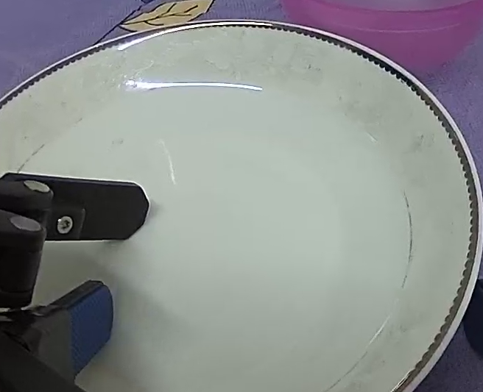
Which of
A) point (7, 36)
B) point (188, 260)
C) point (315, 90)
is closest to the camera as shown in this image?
point (188, 260)

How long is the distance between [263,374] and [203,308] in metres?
0.025

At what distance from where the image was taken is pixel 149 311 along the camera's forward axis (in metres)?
0.145

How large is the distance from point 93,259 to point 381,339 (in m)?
0.092

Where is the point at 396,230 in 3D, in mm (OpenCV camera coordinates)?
(42, 9, 144)

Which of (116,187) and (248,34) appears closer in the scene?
(116,187)

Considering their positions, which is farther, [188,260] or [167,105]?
[167,105]

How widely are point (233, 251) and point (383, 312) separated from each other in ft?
0.150

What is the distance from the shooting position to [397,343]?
11.8 centimetres

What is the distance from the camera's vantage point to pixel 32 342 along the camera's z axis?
3.60 inches

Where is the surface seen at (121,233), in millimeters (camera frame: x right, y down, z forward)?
(-37, 12, 165)

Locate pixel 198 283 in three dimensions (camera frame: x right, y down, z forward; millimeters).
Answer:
(-12, 24, 149)

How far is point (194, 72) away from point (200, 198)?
0.051 meters

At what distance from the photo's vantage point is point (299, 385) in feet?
0.411

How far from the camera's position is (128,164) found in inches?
7.30

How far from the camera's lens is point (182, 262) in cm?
15.4

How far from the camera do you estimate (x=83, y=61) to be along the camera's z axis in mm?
199

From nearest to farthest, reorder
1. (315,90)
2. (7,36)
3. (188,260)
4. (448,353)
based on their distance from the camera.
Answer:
(448,353) → (188,260) → (315,90) → (7,36)

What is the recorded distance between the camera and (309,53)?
17.6cm

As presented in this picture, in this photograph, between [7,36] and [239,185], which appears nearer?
[239,185]

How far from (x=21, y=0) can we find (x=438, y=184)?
0.970 ft

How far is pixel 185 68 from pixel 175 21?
95mm

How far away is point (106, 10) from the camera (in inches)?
11.53
